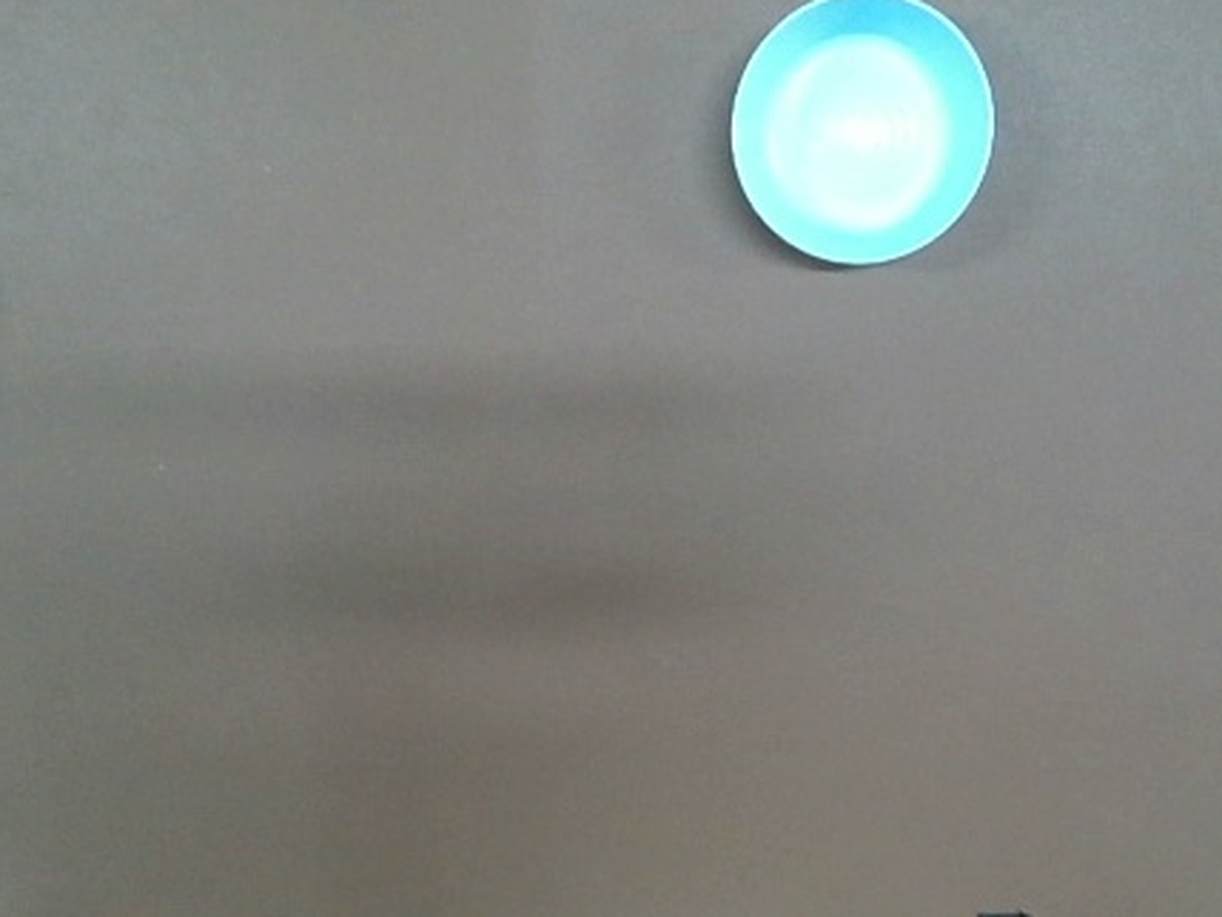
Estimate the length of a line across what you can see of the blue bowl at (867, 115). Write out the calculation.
Physical span ≈ 12.4 cm
Edges: (733, 126), (992, 126)
Span in pixels = 992 - 733 = 259 px
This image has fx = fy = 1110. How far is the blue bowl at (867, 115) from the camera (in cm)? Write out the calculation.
Depth = focal length × physical span / span in pixels = 1110 × 12.4 / 259 = 53.1 cm
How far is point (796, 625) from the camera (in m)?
0.62
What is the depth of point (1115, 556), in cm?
59.9
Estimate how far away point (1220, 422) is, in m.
0.58
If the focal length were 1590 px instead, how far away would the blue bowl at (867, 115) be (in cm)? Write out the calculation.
Depth = focal length × physical span / span in pixels = 1590 × 12.4 / 259 = 76.1 cm
